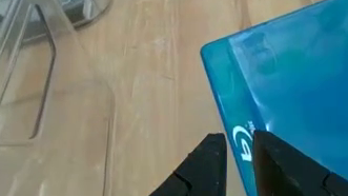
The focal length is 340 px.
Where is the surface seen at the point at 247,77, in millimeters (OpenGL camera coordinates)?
(36, 10, -165)

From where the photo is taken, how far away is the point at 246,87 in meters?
0.162

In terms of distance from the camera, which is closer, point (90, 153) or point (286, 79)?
point (286, 79)

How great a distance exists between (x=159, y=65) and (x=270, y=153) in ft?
0.564

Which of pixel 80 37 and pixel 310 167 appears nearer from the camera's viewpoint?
pixel 310 167

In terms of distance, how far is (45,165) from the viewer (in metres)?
0.230

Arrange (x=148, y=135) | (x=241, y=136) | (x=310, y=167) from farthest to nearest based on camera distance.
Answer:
(x=148, y=135), (x=241, y=136), (x=310, y=167)

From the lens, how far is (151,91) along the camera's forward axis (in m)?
0.237

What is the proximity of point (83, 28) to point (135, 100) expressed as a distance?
112 millimetres

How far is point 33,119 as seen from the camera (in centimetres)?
26.2

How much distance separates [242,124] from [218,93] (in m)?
0.023

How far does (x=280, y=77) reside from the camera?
0.159 metres

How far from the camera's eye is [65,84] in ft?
0.892

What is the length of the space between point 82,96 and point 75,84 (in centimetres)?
1.6

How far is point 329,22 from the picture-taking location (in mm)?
167

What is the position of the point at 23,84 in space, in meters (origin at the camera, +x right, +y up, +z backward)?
(-0.123, 0.011, -0.290)

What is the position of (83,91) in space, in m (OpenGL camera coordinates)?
(-0.067, 0.005, -0.261)

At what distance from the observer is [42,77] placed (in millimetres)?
288

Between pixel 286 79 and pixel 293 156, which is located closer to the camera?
pixel 293 156

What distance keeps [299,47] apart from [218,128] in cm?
6.6

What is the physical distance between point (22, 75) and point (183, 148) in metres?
0.172

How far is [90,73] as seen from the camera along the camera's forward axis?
0.271 metres

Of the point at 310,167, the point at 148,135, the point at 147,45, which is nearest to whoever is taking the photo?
the point at 310,167
